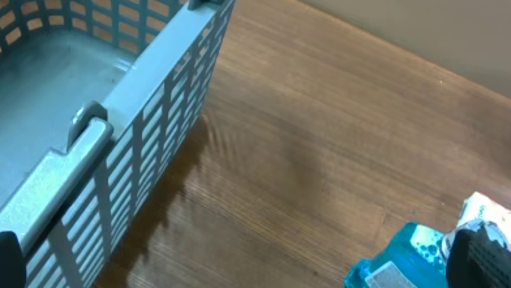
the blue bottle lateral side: right
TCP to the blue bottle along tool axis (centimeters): 18
